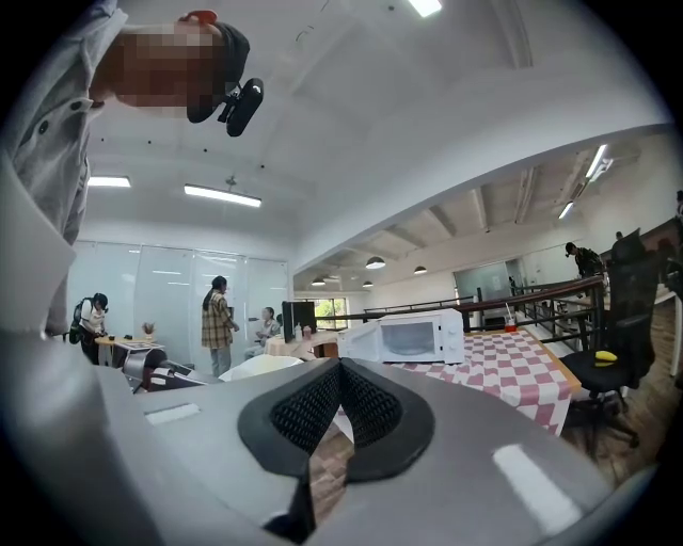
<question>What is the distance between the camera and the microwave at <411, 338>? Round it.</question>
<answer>The microwave at <411, 338> lies at roughly 3 feet from the camera.</answer>
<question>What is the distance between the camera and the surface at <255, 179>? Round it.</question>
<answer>The surface at <255, 179> lies at roughly 8 feet from the camera.</answer>
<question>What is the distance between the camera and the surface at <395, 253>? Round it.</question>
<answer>The surface at <395, 253> lies at roughly 19 feet from the camera.</answer>
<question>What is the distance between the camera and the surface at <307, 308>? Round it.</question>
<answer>The surface at <307, 308> lies at roughly 7 feet from the camera.</answer>
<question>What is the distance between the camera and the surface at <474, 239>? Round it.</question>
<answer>The surface at <474, 239> lies at roughly 14 feet from the camera.</answer>
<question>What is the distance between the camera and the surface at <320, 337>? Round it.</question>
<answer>The surface at <320, 337> lies at roughly 6 feet from the camera.</answer>
